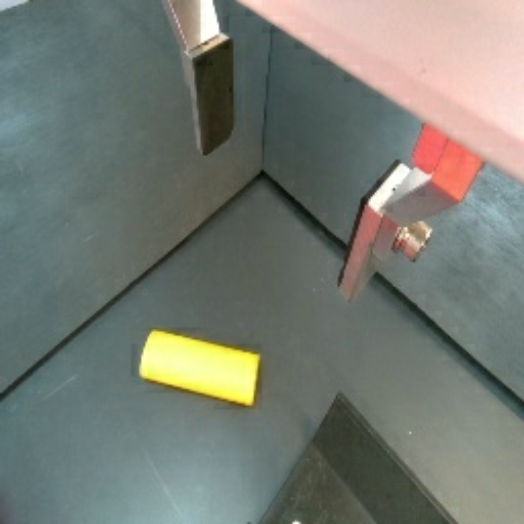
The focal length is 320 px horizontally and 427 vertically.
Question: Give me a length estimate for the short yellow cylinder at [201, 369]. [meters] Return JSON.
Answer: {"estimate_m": 0.102}

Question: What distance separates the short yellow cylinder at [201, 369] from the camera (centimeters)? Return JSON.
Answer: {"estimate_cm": 27.2}

